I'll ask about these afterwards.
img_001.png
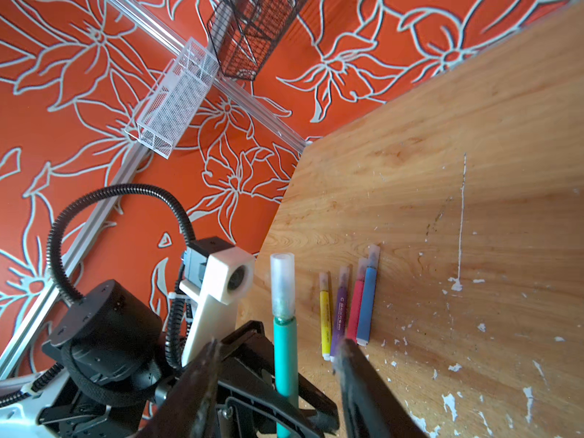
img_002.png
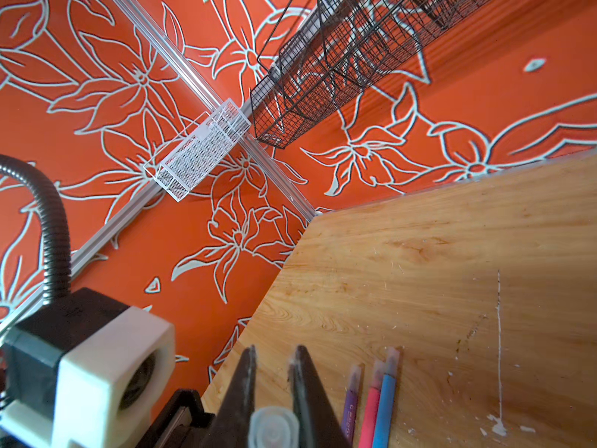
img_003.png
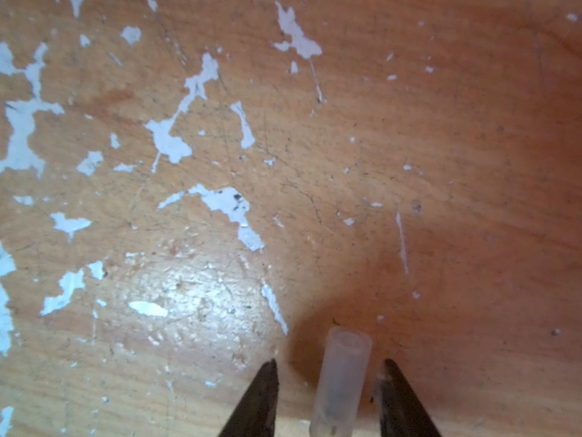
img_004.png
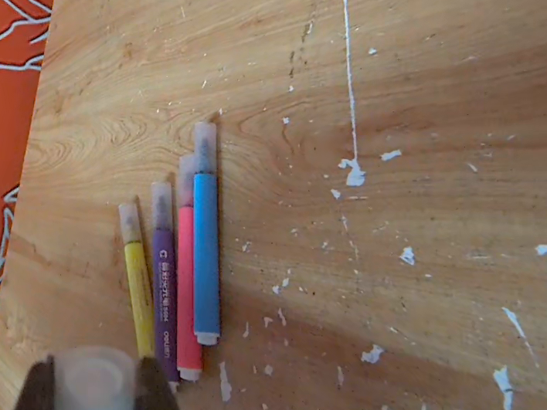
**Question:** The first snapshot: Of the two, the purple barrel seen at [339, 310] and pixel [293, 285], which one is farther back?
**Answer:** the purple barrel seen at [339, 310]

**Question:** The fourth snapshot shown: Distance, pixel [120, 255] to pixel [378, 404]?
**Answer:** 25.0 cm

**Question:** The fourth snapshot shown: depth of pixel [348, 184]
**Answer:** 29.3 cm

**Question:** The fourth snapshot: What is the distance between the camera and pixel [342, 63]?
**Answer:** 30.4 cm

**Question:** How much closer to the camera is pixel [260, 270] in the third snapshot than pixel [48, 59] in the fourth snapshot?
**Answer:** 58.3 cm

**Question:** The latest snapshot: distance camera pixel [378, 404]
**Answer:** 27.0 cm

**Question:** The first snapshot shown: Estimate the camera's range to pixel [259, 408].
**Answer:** 15.5 cm

